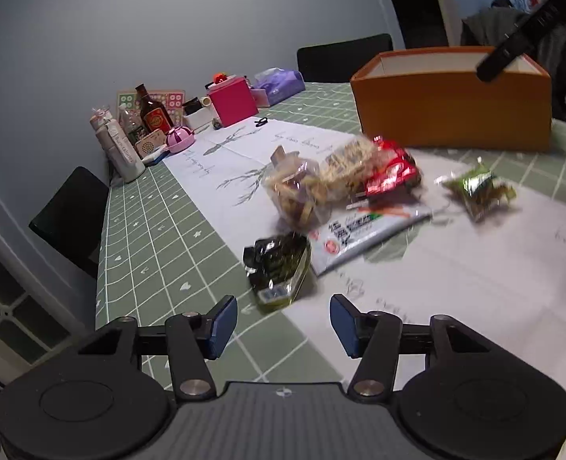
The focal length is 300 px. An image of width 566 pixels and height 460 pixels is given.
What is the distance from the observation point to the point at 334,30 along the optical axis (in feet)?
3.864

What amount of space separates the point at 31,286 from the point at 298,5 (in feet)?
5.788

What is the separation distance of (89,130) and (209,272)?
0.927 meters

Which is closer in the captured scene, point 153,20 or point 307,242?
point 307,242

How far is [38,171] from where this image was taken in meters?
0.827

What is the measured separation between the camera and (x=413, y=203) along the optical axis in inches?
11.94

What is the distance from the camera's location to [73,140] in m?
0.866

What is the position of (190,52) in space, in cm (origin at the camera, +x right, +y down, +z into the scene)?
(-35.4, -67.9, 95.2)

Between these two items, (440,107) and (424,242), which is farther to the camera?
(440,107)

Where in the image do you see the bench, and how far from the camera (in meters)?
(155, 220), 0.528 meters

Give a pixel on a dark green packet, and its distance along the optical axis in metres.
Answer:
(278, 268), 0.283 metres

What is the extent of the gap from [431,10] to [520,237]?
258.9cm

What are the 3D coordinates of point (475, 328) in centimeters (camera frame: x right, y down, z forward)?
(14.6, 7.4, 18.2)

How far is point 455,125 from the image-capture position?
0.346 meters

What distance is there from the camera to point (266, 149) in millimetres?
591

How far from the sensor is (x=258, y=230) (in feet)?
1.247

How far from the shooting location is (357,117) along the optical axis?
1.866 feet

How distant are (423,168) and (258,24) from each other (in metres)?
1.054

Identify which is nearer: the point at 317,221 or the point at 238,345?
the point at 238,345
